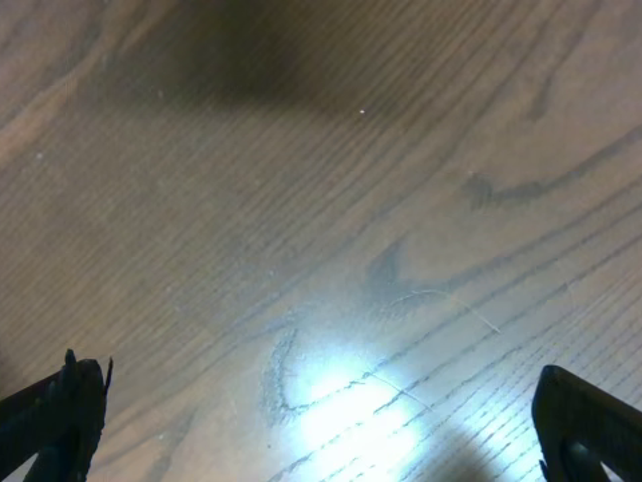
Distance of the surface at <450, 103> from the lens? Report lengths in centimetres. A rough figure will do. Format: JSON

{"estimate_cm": 24}

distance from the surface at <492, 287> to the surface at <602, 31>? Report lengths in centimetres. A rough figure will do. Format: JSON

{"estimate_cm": 15}

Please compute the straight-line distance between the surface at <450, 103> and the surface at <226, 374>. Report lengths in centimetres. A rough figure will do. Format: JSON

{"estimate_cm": 20}

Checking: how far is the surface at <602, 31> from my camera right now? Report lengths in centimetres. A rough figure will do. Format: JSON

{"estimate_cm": 23}

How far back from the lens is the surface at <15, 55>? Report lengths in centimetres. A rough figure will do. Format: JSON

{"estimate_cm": 24}

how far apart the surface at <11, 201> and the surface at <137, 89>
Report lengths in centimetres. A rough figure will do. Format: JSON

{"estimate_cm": 10}

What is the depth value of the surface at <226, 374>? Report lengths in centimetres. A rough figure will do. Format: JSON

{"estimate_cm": 26}

